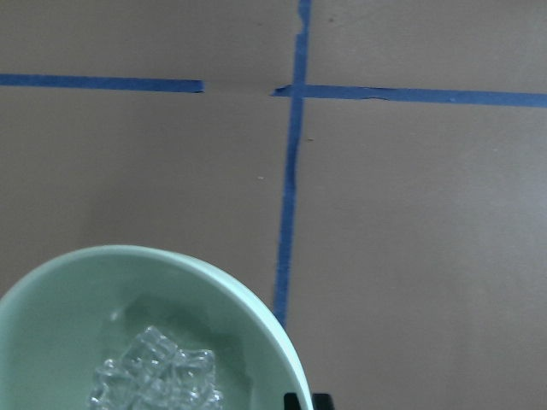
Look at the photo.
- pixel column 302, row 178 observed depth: 29.1 centimeters
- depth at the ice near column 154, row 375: 19.0 centimeters
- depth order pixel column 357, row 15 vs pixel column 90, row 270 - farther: pixel column 357, row 15
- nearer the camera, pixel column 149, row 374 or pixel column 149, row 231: pixel column 149, row 374
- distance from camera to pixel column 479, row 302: 27.2 centimeters
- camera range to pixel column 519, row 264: 27.4 centimeters
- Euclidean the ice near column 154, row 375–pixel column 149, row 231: 12.5 centimeters
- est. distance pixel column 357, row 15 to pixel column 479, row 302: 22.9 centimeters
